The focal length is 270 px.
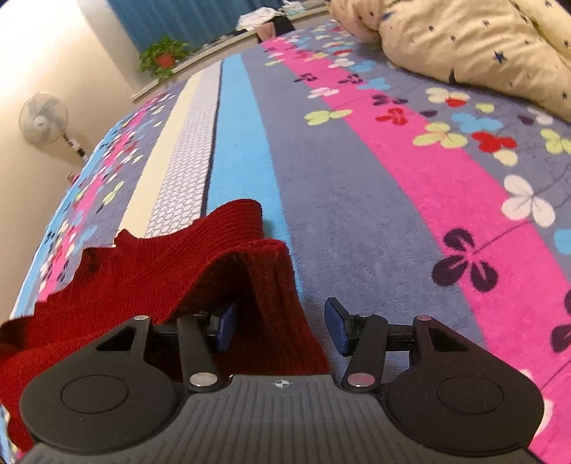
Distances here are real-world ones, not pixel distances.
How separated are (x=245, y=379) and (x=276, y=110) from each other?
0.51m

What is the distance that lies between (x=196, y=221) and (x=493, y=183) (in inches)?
12.63

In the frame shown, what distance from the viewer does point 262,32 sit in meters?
1.42

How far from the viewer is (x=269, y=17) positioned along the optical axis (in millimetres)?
1382

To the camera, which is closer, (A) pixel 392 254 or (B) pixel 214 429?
(B) pixel 214 429

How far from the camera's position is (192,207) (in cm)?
36.3

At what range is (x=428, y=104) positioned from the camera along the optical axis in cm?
34.2

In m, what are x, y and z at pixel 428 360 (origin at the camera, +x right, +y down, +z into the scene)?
(0.040, 0.033, 0.060)

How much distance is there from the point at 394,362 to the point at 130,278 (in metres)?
0.29

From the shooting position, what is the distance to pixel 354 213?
0.836 ft

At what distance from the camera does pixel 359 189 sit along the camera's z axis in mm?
272

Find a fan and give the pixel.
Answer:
(43, 118)

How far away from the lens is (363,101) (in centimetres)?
40.1

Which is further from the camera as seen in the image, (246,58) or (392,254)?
(246,58)

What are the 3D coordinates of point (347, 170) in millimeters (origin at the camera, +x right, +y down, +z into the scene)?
(76, -80, 299)

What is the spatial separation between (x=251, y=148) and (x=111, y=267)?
27.9 cm

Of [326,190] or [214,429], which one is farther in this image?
[326,190]

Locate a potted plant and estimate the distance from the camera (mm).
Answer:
[164,59], 1560 mm

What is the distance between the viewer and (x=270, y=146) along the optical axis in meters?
0.39
